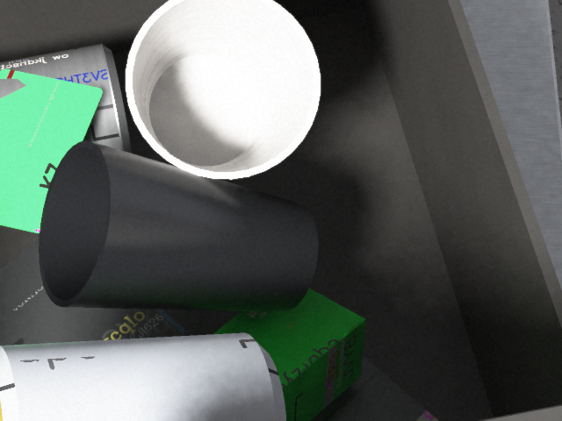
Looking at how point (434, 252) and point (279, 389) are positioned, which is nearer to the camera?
point (279, 389)

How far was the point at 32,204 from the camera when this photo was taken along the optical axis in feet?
2.898

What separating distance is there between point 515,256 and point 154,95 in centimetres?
21.0

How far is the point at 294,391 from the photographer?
841 millimetres

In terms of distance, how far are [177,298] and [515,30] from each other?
307 millimetres

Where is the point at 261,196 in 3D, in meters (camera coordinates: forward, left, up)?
(0.840, 0.009, 0.006)

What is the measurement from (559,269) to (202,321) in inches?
7.19

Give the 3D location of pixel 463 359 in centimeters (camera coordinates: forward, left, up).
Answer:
(91.9, -8.9, -7.2)

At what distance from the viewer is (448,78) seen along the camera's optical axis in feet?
2.809

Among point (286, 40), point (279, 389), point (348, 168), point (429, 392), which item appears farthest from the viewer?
point (348, 168)

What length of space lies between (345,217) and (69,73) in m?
0.158

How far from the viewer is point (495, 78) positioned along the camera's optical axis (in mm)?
1013

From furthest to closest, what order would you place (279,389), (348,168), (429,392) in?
(348,168) > (429,392) > (279,389)

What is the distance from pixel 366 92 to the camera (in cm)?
100.5

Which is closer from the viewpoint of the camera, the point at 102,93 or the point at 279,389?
the point at 279,389

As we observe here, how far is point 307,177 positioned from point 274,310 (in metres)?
0.140

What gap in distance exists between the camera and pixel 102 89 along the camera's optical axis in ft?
3.025

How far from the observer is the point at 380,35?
1.003 m

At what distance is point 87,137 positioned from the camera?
923mm

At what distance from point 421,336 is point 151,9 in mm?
228

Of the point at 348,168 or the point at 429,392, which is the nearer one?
the point at 429,392

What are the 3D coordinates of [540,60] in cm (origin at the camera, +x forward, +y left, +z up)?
(101.9, -14.0, 8.1)

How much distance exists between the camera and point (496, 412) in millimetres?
893
